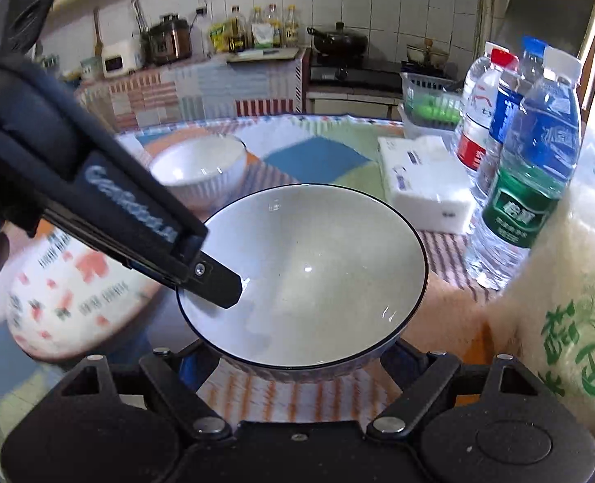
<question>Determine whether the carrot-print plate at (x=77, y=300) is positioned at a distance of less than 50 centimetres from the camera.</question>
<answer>yes</answer>
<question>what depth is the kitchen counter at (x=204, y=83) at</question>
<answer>The depth is 114.8 centimetres.</answer>
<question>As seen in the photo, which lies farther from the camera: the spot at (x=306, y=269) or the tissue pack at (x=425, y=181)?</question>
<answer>the tissue pack at (x=425, y=181)</answer>
